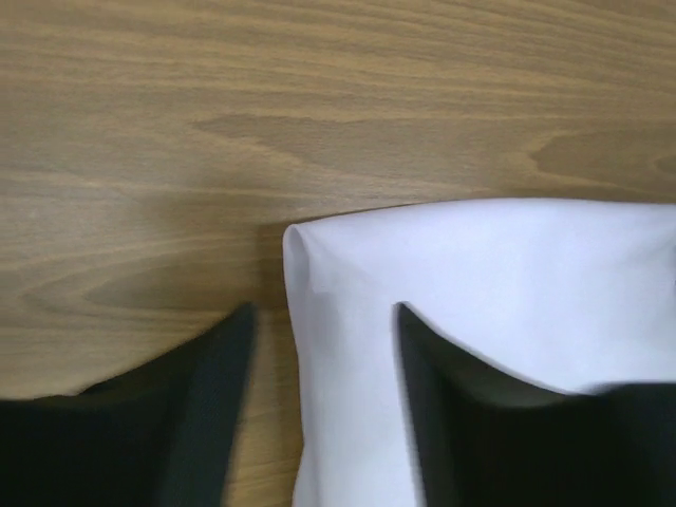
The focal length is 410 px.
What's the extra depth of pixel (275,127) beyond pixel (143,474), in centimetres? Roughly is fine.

13

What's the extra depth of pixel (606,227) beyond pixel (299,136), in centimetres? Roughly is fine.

3

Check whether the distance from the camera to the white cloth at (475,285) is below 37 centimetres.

Yes.

